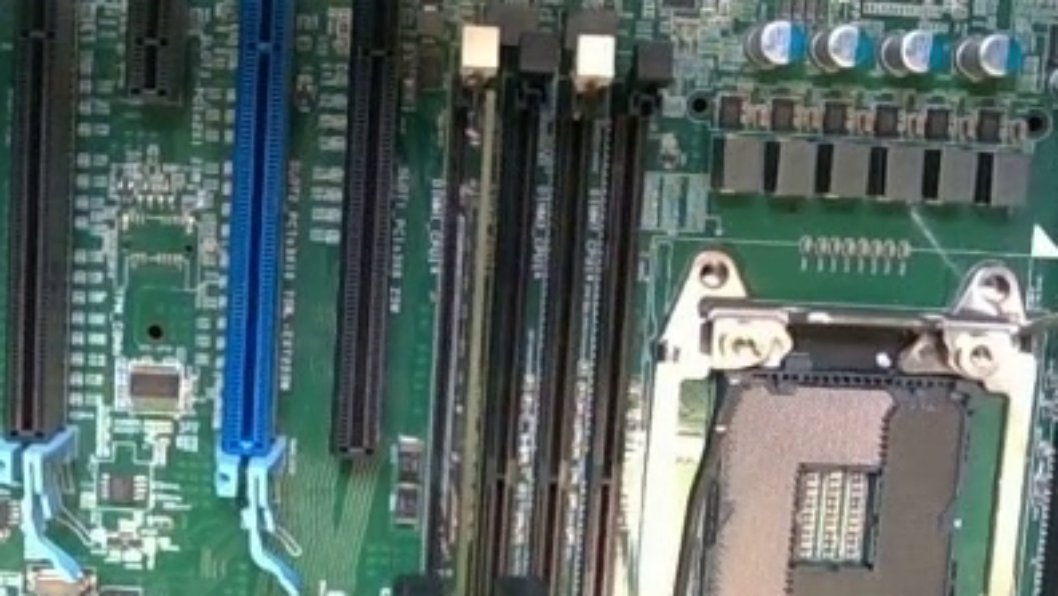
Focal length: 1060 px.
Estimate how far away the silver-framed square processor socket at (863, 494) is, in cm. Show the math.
Actual size: about 8.0 cm
Endpoints: (629, 478), (1021, 506)
Apparent size = sqrt((1021 - 629)^2 + (506 - 478)^2) = 393 px
Depth = focal length * actual size / apparent size = 1060 * 8.0 / 393 = 21.6 cm
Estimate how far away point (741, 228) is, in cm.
20.5
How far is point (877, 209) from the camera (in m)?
0.205
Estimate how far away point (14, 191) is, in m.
0.195
